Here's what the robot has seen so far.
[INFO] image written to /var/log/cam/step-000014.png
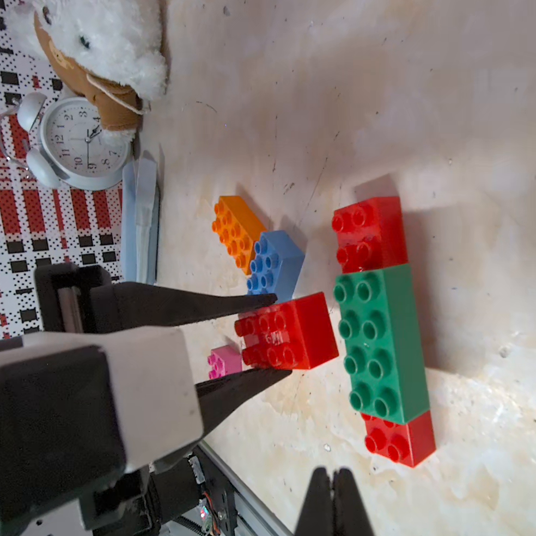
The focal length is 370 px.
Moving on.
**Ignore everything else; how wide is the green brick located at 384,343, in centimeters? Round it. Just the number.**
3

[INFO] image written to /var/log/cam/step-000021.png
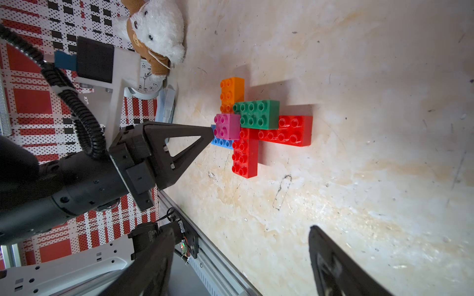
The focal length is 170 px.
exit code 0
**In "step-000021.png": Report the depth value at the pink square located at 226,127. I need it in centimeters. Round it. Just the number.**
22

